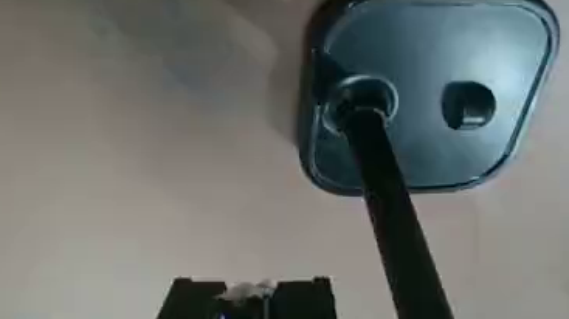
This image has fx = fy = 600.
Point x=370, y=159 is 56 millimetres above the table.
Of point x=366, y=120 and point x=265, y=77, point x=265, y=77 is lower.
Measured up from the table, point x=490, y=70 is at 18 millimetres.
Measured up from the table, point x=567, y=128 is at 0 millimetres.
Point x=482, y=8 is 16 millimetres above the table.
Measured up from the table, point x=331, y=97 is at 18 millimetres.
